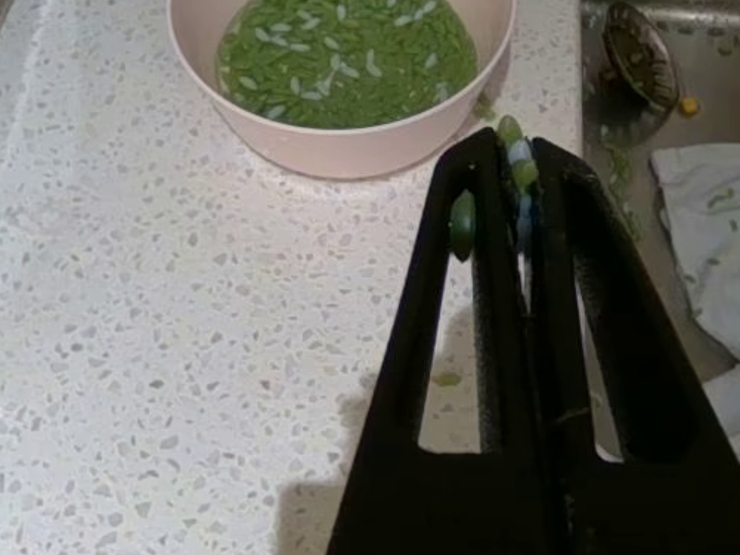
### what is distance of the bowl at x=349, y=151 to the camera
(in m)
~0.314 meters

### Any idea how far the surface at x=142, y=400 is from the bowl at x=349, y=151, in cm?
~10.3 centimeters

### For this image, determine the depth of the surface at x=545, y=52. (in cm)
~37.1 centimeters

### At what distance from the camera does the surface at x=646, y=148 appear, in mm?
~605 millimeters

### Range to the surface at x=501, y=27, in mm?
~331 millimeters

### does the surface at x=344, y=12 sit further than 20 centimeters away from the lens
yes

